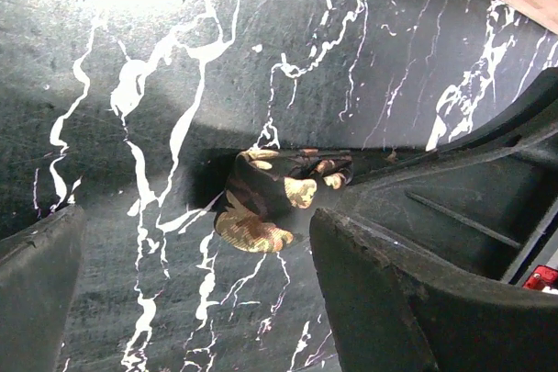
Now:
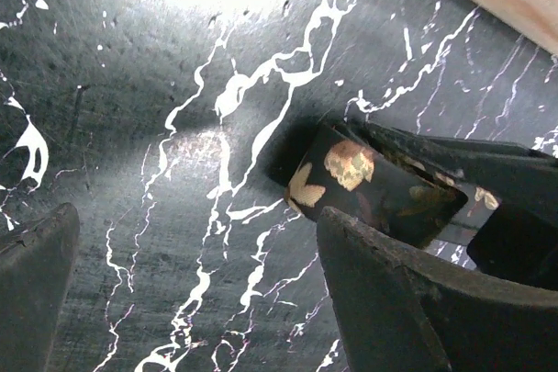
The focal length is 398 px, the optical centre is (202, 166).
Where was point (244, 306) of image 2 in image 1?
[202, 320]
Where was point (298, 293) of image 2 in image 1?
[258, 289]
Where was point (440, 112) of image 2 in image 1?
[370, 63]
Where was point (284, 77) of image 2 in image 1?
[190, 53]
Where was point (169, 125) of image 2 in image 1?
[56, 140]
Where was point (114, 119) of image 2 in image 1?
out of view
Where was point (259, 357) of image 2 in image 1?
[230, 365]
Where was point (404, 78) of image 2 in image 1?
[328, 31]
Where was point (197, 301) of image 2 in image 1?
[147, 331]
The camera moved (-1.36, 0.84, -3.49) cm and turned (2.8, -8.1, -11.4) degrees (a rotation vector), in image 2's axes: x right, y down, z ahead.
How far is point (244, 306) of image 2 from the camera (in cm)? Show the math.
Same point in image 1: (202, 320)
Lens distortion: small
Without the rotation = (202, 320) rotated by (-2.8, 8.1, 11.4) degrees = (225, 346)
Parallax in y = 346 - 306 = 40 px
Pixels from centre = 346 - 166 = 180 px
Depth = (focal length * move down - pixels from centre * move ahead) / parallax = (398 * 0.84 - 180 * (-3.49)) / 40 = (334.32 - (-628.2)) / 40 = 962.52 / 40 = 24.1 cm
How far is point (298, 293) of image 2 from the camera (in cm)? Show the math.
Same point in image 1: (258, 289)
Lens distortion: small
Without the rotation = (258, 289) rotated by (-2.8, 8.1, 11.4) degrees = (289, 329)
Parallax in y = 329 - 293 = 36 px
Pixels from centre = 329 - 166 = 163 px
Depth = (focal length * move down - pixels from centre * move ahead) / parallax = (398 * 0.84 - 163 * (-3.49)) / 36 = (334.32 - (-568.87)) / 36 = 903.19 / 36 = 25.1 cm
